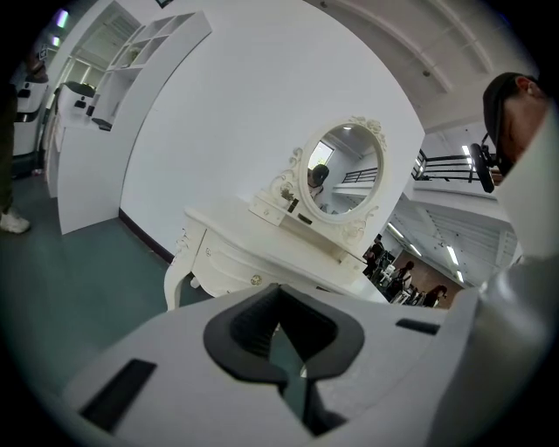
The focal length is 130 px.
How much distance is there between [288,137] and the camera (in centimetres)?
64.8

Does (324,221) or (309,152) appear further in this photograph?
(324,221)

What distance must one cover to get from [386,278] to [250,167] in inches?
243.42

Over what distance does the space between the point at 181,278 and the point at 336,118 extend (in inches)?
42.41

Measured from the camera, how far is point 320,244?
2.376 feet

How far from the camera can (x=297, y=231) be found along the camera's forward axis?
0.695 m

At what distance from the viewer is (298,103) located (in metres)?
0.592

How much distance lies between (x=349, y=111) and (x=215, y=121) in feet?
2.617

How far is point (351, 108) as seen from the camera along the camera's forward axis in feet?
1.897

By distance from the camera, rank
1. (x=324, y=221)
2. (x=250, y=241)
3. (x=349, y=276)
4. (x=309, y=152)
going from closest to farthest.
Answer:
(x=250, y=241) → (x=349, y=276) → (x=309, y=152) → (x=324, y=221)

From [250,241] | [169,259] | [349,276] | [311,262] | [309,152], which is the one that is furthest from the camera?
[169,259]

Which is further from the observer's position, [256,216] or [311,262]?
[256,216]

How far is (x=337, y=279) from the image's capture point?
45.5 cm

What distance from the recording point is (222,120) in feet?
2.072

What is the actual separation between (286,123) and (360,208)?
65.5cm

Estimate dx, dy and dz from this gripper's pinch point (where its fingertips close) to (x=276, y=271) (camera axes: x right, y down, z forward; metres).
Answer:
(-0.012, 0.103, 0.271)

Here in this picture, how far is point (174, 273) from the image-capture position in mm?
394

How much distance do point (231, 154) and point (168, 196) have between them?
54.2 cm

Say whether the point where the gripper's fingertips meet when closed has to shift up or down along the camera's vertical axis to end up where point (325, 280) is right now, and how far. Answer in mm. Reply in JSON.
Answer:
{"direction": "down", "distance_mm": 147}

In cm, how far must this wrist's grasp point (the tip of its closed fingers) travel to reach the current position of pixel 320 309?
4.6

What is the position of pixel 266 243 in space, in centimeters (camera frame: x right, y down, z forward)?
(-3.5, 7.4, 42.0)

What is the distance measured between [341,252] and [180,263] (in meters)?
0.747

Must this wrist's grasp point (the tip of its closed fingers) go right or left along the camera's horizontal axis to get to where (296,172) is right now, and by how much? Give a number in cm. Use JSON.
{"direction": "right", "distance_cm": 9.3}

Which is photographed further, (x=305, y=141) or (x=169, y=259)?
(x=169, y=259)

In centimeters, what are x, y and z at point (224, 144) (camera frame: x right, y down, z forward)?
(-30.4, -43.8, 66.9)

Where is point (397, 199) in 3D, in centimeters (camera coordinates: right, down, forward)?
(85.4, -14.8, 74.0)

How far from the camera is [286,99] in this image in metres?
0.589
